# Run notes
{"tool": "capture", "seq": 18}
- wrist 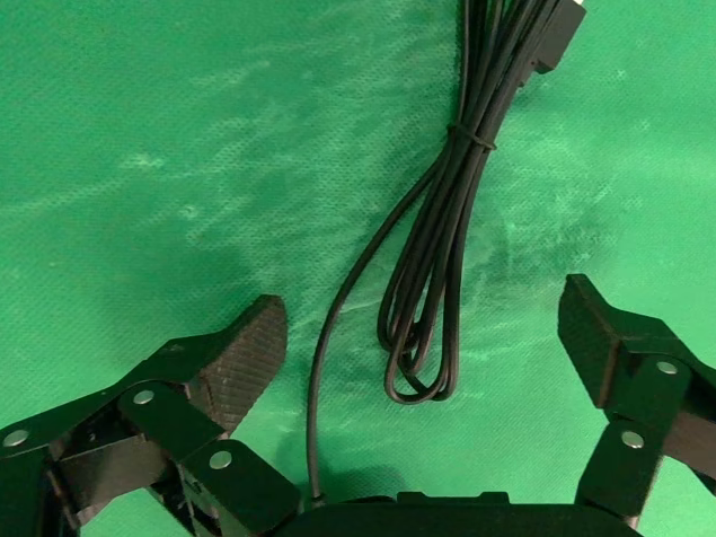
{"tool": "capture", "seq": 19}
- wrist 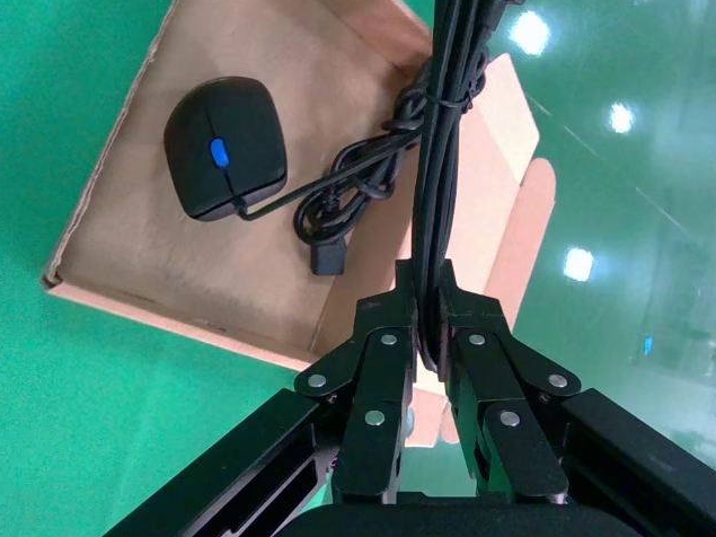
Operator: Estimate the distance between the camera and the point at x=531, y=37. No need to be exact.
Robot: It's about 456 mm away.
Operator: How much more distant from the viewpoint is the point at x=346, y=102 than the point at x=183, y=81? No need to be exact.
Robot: Just about 61 mm.
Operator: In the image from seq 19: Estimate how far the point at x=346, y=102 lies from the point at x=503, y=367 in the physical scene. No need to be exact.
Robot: ~282 mm
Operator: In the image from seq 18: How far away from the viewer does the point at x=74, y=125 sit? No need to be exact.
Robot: Close to 124 mm.
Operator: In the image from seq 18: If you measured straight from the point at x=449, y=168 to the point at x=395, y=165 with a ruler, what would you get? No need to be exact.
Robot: ~15 mm
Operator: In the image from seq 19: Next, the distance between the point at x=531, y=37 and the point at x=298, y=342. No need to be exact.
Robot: roughly 358 mm
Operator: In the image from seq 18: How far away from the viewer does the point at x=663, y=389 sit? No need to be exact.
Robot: About 93 mm from the camera.
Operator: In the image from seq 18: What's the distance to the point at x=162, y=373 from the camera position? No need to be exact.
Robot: Approximately 108 mm.
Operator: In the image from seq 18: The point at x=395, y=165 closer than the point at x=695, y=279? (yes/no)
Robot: yes
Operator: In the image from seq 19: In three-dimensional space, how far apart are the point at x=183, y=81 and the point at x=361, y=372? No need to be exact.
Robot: I'd say 241 mm.
